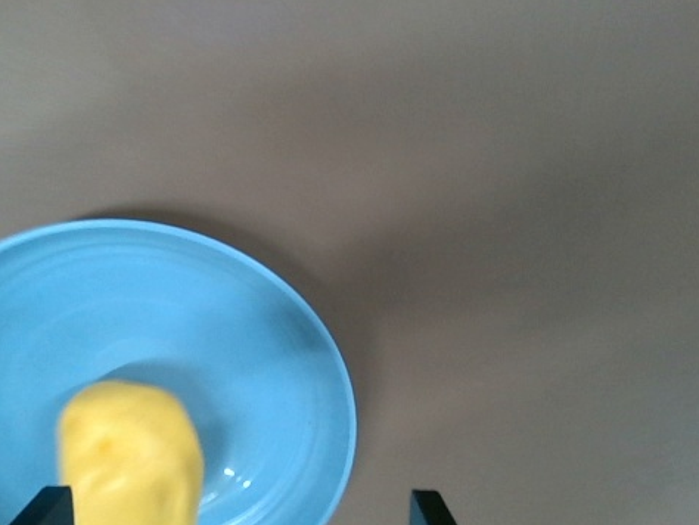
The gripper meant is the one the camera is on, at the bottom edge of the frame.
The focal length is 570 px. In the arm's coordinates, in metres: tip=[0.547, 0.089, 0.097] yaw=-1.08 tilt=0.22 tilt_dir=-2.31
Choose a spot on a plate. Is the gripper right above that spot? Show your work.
Plate: pixel (64, 307)
Where the gripper would land: (242, 359)
Error right in the picture ≈ -0.076 m
Error up in the picture ≈ 0.028 m
Picture right, in the arm's axes = (cos(yaw), sin(yaw)) = (cos(-1.08), sin(-1.08)) = (0.471, -0.882)
Picture up, in the arm's axes = (-sin(yaw), cos(yaw)) = (0.882, 0.471)
Move = error right · picture right + error up · picture up = -0.076 · (0.471, -0.882) + 0.028 · (0.882, 0.471) = (-0.011, 0.080) m
Target = tip + move = (0.547, 0.089) + (-0.011, 0.080) = (0.536, 0.169) m
Distance to move = √((-0.011)² + 0.080²) = 0.081 m
Lined up (within 0.02 m)? 0.081 ≥ 0.02, so no
